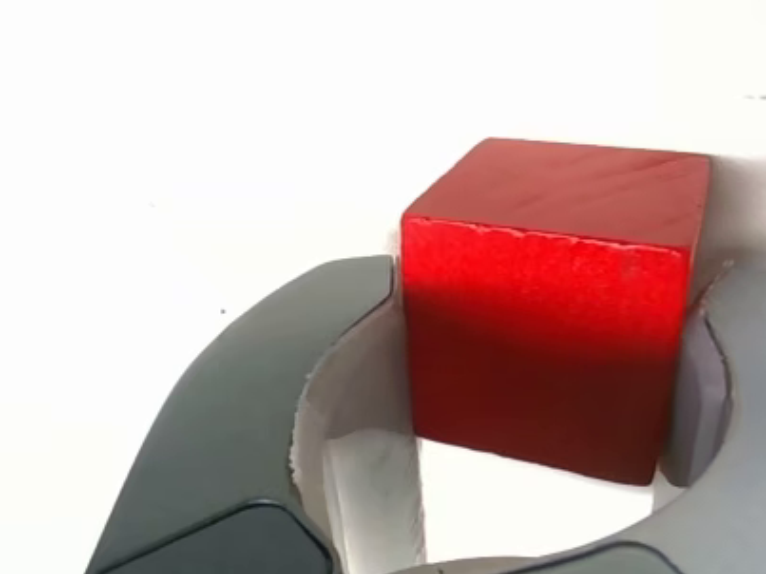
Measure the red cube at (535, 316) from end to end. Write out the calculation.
Actual size ≈ 5.2 cm
Edge pixels: (510, 457), (566, 145)
Apparent size = √((566 - 510)² + (457 - 145)²) = 317 px
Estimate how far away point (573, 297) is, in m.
0.100
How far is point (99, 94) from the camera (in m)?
0.162
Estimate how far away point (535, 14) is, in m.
0.122
